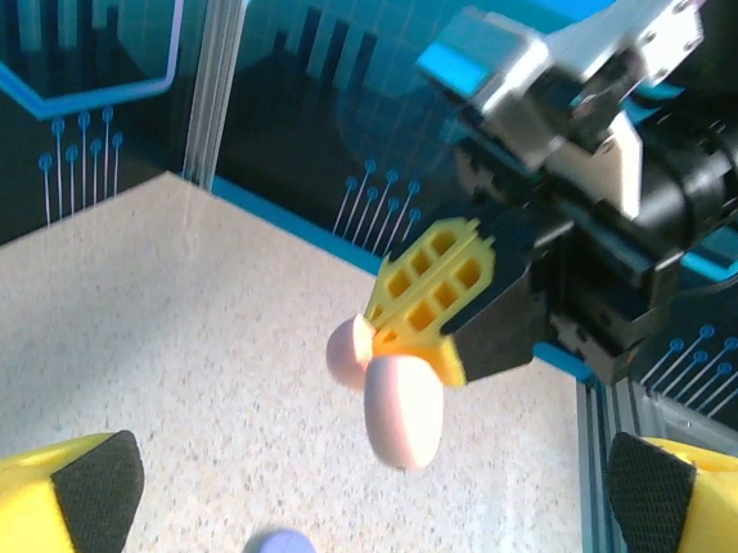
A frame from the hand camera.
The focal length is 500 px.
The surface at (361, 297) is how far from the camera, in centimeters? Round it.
~71 cm
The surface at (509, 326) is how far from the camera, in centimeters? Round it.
~18 cm
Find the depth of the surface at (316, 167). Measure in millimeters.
~787 mm
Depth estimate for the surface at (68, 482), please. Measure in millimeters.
~76 mm
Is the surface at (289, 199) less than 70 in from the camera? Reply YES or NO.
YES
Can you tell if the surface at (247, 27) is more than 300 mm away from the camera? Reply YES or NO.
YES
